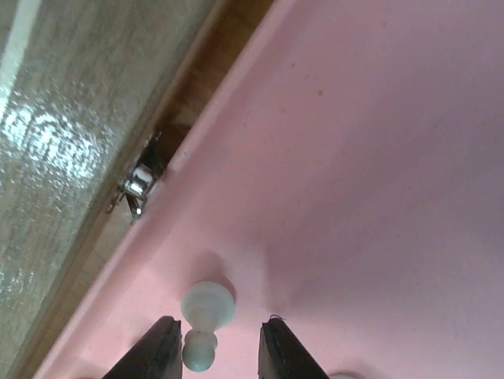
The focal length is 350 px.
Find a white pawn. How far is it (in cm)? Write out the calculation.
Location: (207, 305)
Edge pixels: (207, 281), (207, 368)
Span in the image = 368 − 281 = 87 px
Actual span ≈ 2.4 cm
Distance = focal length × actual span ÷ span in the image = 350 × 2.4 ÷ 87 = 9.7 cm
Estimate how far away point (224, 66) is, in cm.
7.1
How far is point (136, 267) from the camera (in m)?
0.10
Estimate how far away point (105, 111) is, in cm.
6.2
